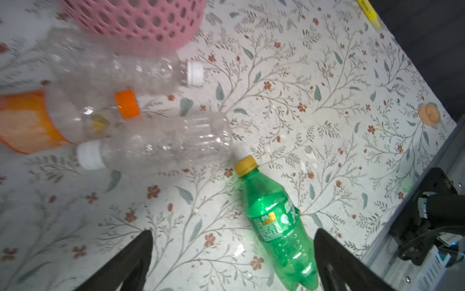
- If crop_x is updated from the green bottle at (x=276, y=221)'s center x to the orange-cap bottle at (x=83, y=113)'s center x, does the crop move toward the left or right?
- Left
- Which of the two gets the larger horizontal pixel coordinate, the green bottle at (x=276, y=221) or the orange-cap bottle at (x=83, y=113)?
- The green bottle
